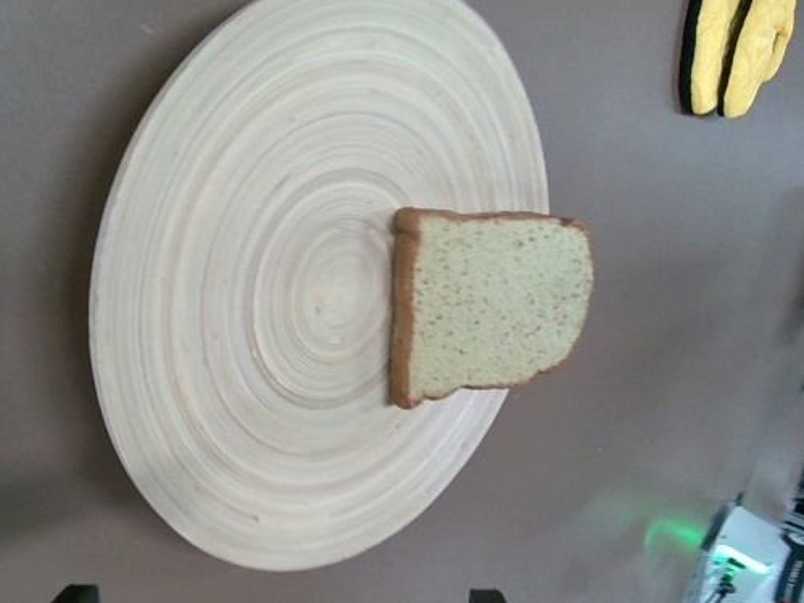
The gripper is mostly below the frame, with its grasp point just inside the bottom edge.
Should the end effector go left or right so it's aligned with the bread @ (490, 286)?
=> Relative to the end effector, the bread @ (490, 286) falls on the right.
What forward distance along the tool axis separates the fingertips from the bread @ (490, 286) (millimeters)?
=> In the pointing direction, the distance still to close between the jaws and the bread @ (490, 286) is 214 mm.
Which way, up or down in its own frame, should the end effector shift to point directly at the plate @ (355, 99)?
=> In the end effector's frame, the vertical direction toward the plate @ (355, 99) is up.
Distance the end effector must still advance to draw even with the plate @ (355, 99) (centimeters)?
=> Along where the gripper points, the separation between its tips and the plate @ (355, 99) is 14.7 cm.
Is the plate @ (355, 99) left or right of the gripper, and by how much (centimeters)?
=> The left/right gap between the gripper fingers and the plate @ (355, 99) measures 2.4 cm to the right.
